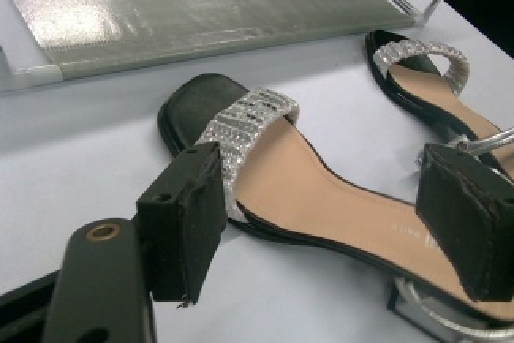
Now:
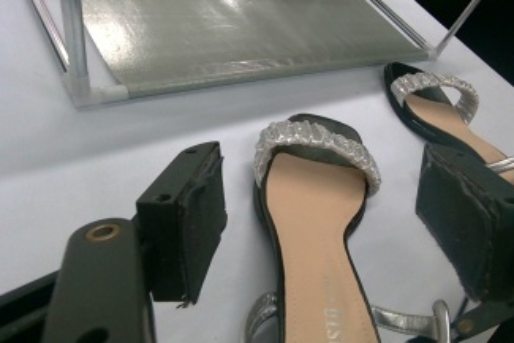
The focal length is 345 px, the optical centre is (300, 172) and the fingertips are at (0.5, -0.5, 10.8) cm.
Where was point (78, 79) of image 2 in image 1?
out of view
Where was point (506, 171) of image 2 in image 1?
[500, 146]
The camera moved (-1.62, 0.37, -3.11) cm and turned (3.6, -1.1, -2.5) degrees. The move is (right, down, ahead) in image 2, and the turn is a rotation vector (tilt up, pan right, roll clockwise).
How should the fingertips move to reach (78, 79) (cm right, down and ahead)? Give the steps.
Match in image 1: out of view, so can't triangulate
Estimated depth ≈ 22.2 cm
Right of the camera ≈ -14.5 cm
Down from the camera ≈ -6.1 cm
Offset = (right, down, depth) - fingertips = (-14.5, -6.1, 22.2) - (0.5, -0.5, 10.8) = (-15.0, -5.6, 11.4) cm
Between the fingers? no
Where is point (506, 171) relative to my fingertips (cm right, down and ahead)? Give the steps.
Match in image 1: (500, 146)
Lens distortion: small
With the camera's turn undone = (500, 146) rotated by (-3.6, 1.1, 2.5) degrees = (509, 177)
Parallax in y = 177 - 171 = 6 px, too small to triangulate
Estimated depth ≈ 29.5 cm
Right of the camera ≈ 17.8 cm
Down from the camera ≈ -0.1 cm
Offset = (right, down, depth) - fingertips = (17.8, -0.1, 29.5) - (0.5, -0.5, 10.8) = (17.3, 0.4, 18.7) cm
Between the fingers? no
